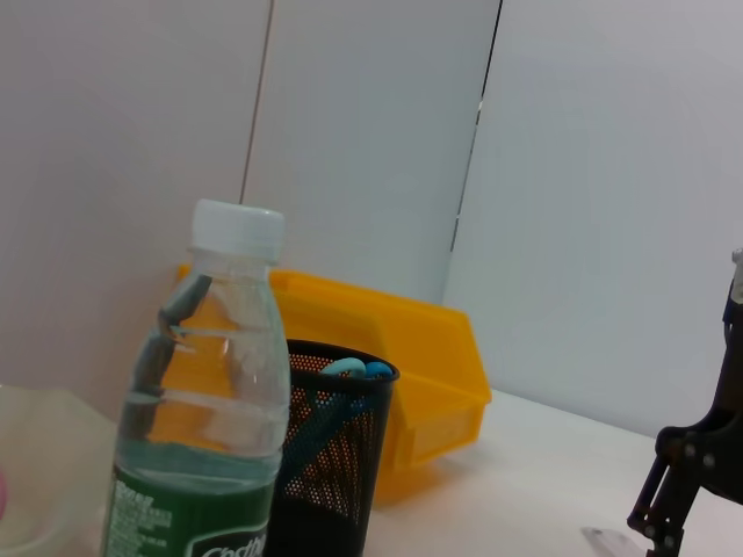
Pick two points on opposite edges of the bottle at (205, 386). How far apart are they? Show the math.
Actual size ≈ 5.5 cm
Endpoints: (133, 374), (288, 401)
Size in pixels = √((288 - 133)² + (401 - 374)²) = 157 px
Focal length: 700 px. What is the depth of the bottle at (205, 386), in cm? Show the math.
Depth = focal length × actual size / size in pixels = 700 × 5.5 / 157 = 24.5 cm
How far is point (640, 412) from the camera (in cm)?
80.5
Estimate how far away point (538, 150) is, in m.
0.866
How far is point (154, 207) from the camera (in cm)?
51.3
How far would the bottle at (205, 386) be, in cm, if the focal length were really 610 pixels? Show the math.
Depth = focal length × actual size / size in pixels = 610 × 5.5 / 157 = 21.4 cm
